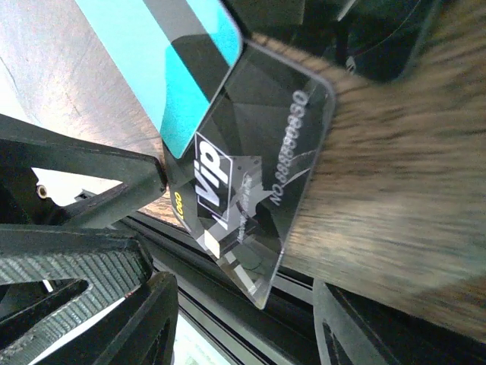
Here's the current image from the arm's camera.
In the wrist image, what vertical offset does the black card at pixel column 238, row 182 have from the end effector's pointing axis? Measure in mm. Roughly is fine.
41 up
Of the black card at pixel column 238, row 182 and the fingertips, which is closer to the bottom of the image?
the fingertips
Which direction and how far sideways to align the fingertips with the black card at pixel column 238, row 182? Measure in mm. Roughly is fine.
2 left
